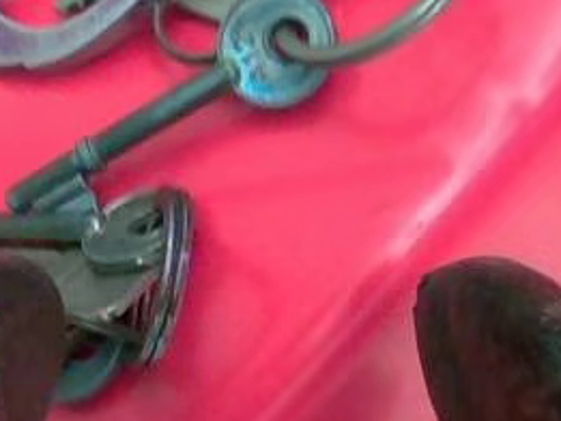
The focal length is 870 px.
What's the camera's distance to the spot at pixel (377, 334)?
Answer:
In this image, the depth of the spot at pixel (377, 334) is roughly 0.126 metres.
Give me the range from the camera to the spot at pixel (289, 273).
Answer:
Along the camera's viewing axis, the spot at pixel (289, 273) is 0.132 metres out.
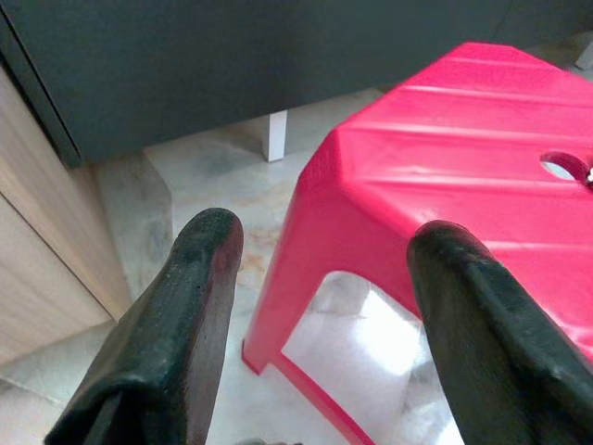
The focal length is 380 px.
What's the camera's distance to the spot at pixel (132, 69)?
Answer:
In this image, the depth of the spot at pixel (132, 69) is roughly 0.437 metres.
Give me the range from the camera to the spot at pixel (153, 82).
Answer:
Along the camera's viewing axis, the spot at pixel (153, 82) is 0.461 metres out.
